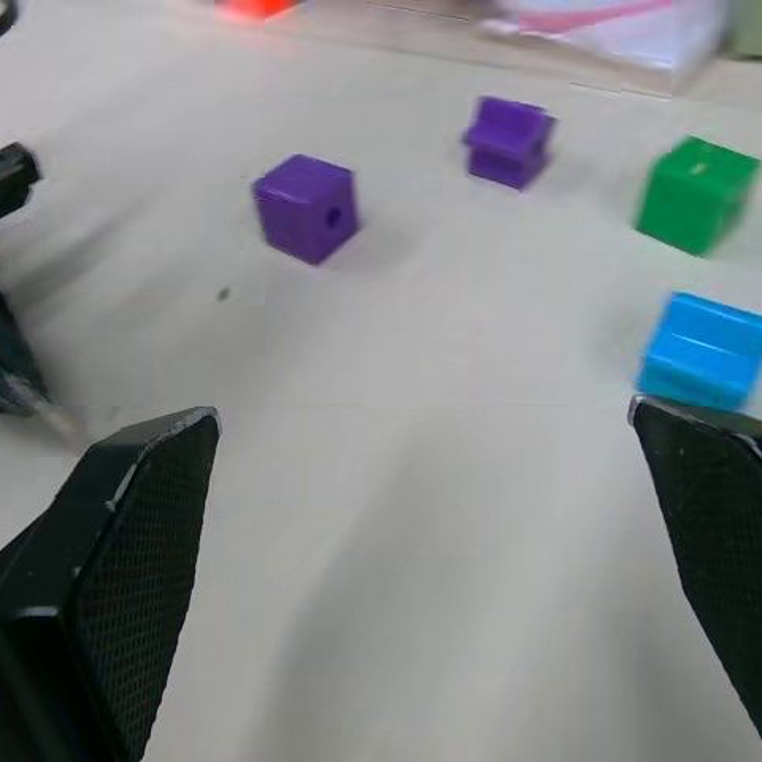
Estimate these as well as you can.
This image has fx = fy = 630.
Operator: how wide would u say the dark green cube at x=696, y=192 is
a. 18mm b. 33mm
Robot: b
Operator: I'd like the distance from the camera to the bright blue cube at x=708, y=350.
a. 242mm b. 352mm c. 167mm
Robot: c
Operator: Work out how far the dark green cube at x=696, y=192 is from the camera's viewpoint.
a. 100mm b. 457mm c. 213mm d. 979mm
Robot: c
Operator: How far is the bright blue cube at x=708, y=350 away from the dark green cube at x=696, y=192?
a. 123mm b. 76mm
Robot: b
